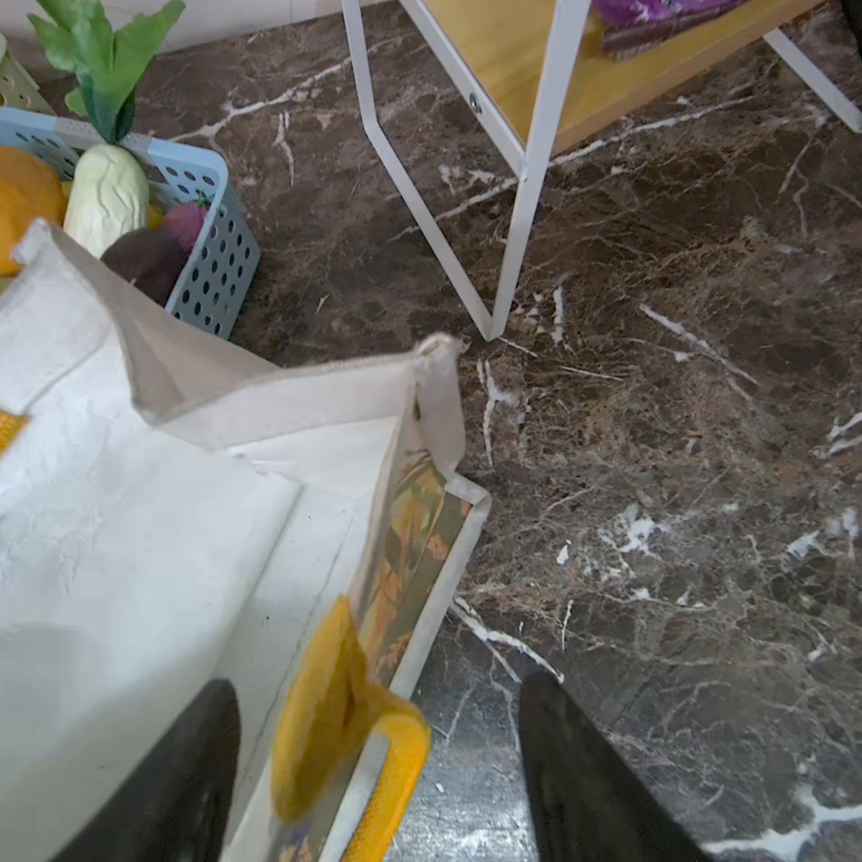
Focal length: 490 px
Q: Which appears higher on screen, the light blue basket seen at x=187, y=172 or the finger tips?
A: The light blue basket seen at x=187, y=172 is higher in the image.
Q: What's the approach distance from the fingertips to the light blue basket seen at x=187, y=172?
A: That'd be 30.2 cm.
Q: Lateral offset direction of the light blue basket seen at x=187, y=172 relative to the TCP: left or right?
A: It's left for the light blue basket seen at x=187, y=172.
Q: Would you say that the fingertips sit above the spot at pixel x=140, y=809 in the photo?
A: Yes.
